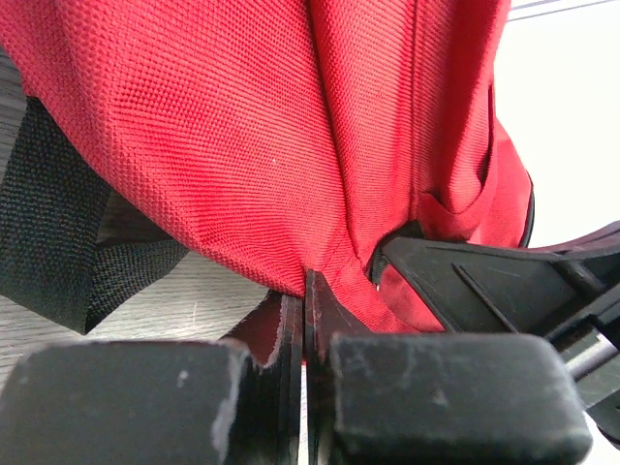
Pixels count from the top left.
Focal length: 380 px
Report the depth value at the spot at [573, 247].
0.17 m

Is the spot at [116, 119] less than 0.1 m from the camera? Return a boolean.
true

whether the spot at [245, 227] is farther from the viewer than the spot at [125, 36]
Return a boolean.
true

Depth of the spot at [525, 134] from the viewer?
0.70 m

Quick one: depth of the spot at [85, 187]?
0.10 m

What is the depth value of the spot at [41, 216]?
0.09 m

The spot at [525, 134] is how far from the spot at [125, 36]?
0.77 m

